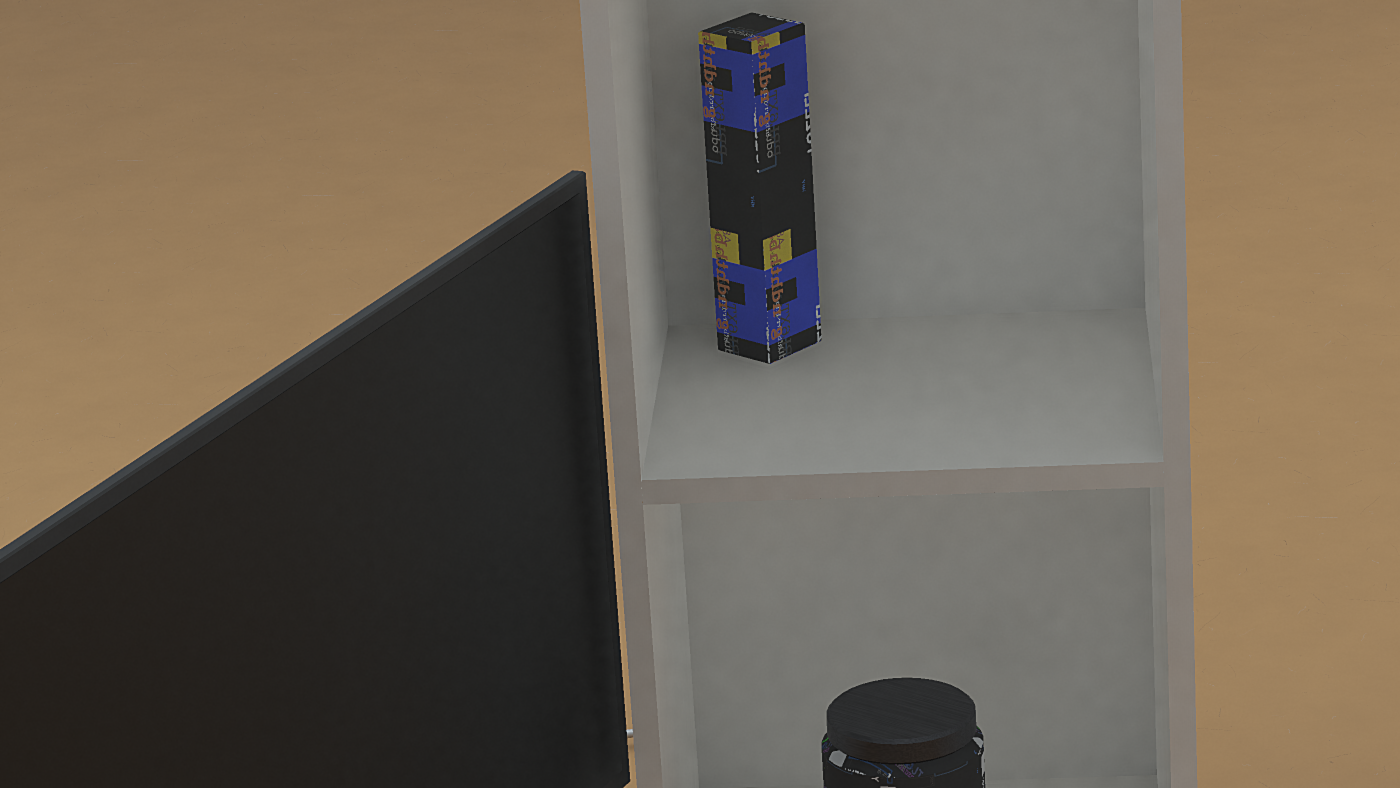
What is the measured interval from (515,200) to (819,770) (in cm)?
116.7

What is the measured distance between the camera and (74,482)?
309.8cm

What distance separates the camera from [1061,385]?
2.326 metres

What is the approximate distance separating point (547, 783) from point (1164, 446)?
36.0cm

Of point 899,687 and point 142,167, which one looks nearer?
point 899,687

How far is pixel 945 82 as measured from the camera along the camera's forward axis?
7.832 ft

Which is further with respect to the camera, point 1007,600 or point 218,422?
point 1007,600

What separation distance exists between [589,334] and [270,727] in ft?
1.096

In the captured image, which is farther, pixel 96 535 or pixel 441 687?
pixel 441 687

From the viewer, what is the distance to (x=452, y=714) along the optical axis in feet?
7.013

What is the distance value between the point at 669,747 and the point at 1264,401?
88.1 centimetres

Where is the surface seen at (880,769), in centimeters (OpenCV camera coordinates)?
(9.6, 19.9, 231.0)

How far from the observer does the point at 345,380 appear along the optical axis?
200.8 cm

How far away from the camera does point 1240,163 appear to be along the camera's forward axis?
11.814 feet

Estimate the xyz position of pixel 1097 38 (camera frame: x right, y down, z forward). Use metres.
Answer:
(0.217, -0.194, 2.373)

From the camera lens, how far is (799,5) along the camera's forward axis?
237.6 cm

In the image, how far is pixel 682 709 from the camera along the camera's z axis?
245.1cm
